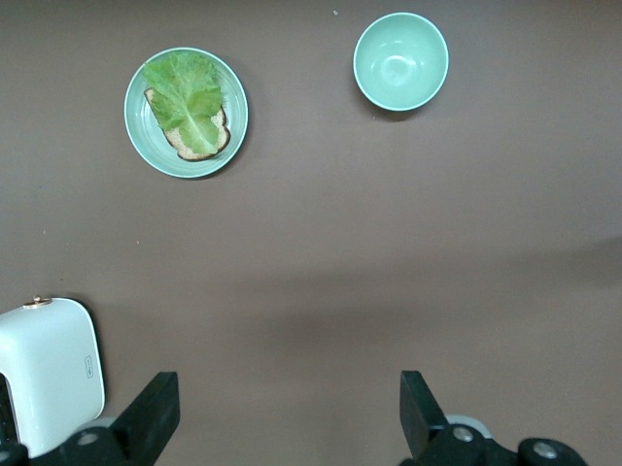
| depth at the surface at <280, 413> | 67.5 cm |
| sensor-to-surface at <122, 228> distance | 64.5 cm |
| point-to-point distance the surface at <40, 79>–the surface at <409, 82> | 60.1 cm |
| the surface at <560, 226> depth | 60.3 cm |
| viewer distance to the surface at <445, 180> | 60.4 cm |
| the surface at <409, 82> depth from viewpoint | 57.3 cm |
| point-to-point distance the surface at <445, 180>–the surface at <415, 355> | 30.1 cm |
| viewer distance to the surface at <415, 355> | 64.6 cm |
